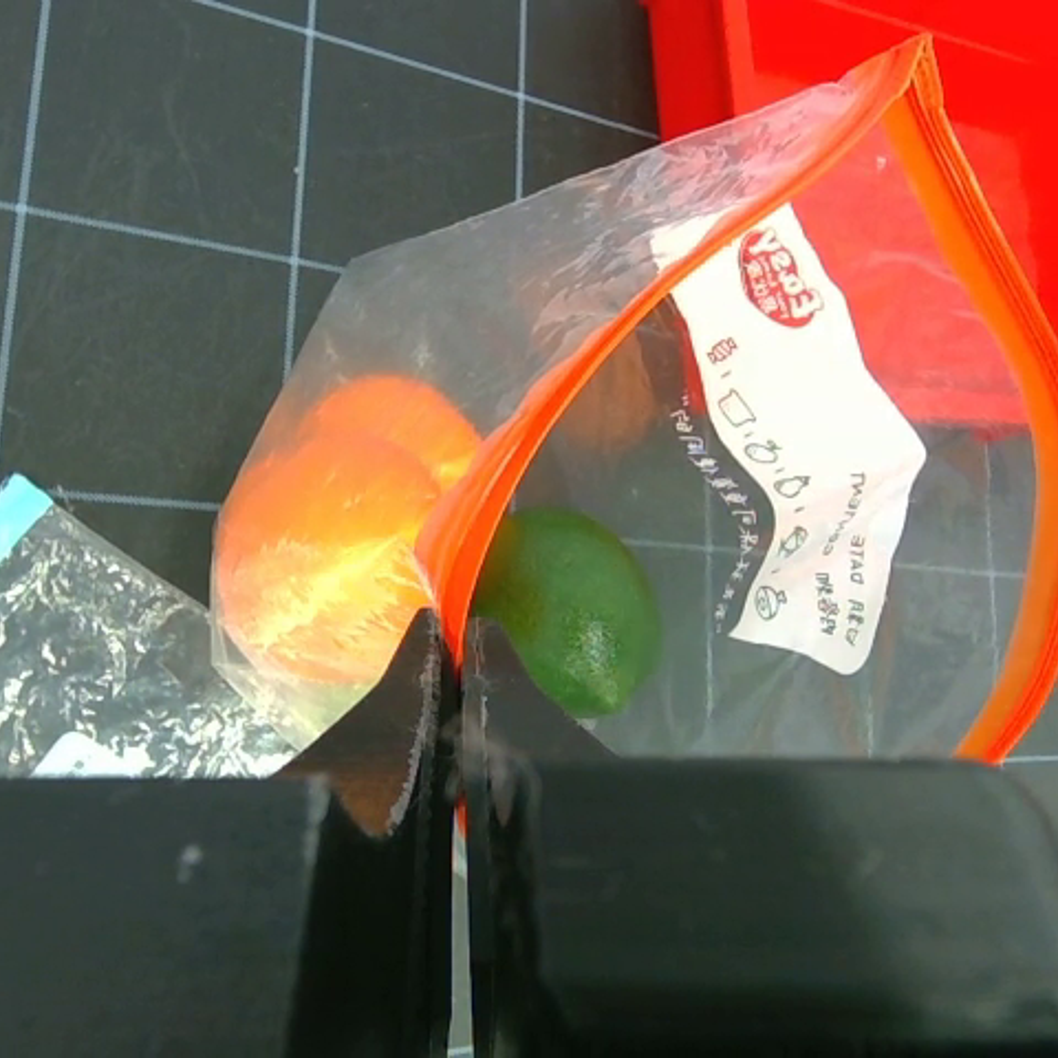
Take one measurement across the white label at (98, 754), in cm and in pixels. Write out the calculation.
Physical size ≈ 3.3 cm
Edge pixels: (47, 754), (146, 754)
Apparent size = 146 - 47 = 99 px
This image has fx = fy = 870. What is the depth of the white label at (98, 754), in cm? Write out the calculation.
Depth = focal length × physical size / apparent size = 870 × 3.3 / 99 = 29.0 cm
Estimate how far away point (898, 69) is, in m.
0.13
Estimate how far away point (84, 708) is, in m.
0.31
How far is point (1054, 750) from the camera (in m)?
0.52
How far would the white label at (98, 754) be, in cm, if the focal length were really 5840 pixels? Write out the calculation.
Depth = focal length × physical size / apparent size = 5840 × 3.3 / 99 = 194.7 cm
